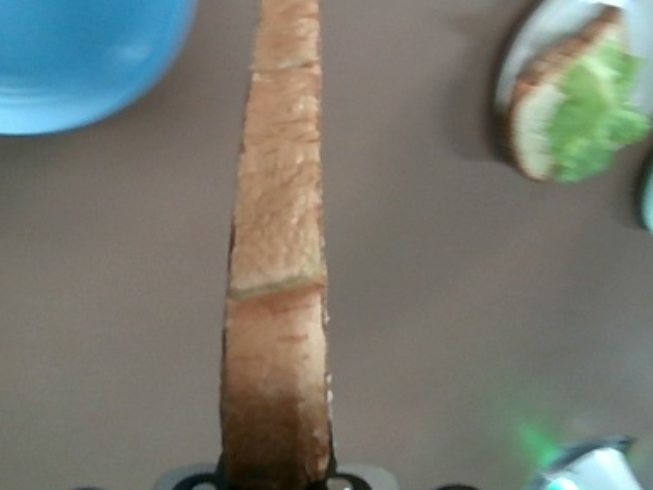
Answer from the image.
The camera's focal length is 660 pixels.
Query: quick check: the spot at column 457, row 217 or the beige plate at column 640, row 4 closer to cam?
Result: beige plate at column 640, row 4
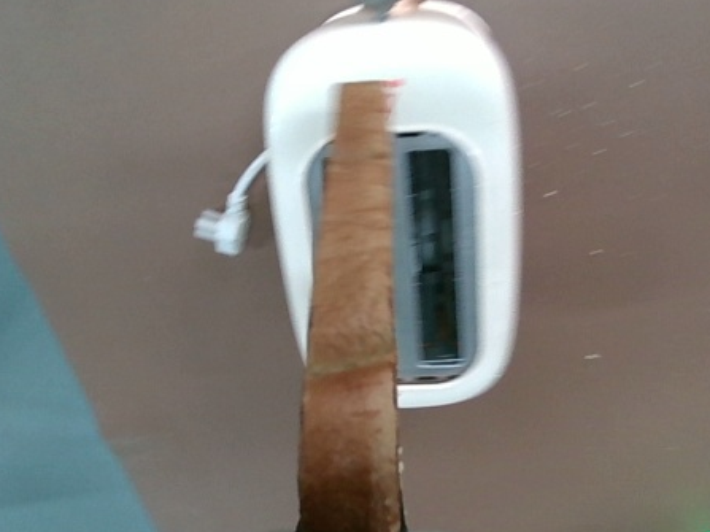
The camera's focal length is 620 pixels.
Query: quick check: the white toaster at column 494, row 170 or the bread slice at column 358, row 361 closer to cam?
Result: bread slice
